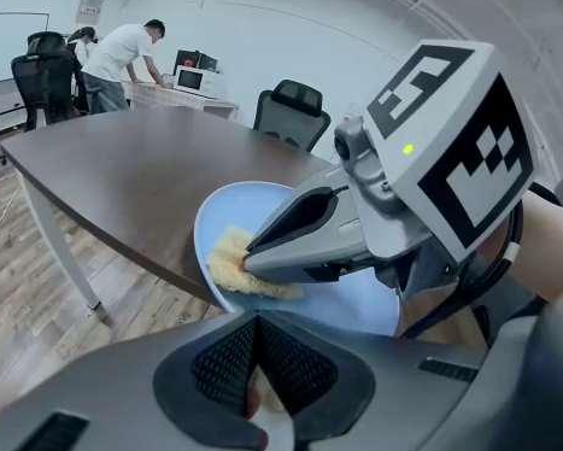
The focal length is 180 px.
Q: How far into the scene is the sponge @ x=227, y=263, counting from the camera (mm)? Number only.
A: 147
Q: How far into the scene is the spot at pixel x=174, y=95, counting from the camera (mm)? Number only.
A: 1432
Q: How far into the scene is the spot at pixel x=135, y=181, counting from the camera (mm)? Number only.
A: 207
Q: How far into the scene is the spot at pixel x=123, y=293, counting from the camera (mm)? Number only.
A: 701
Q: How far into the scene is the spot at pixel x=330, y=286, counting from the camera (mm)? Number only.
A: 204
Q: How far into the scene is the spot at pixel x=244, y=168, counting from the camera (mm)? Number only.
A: 389
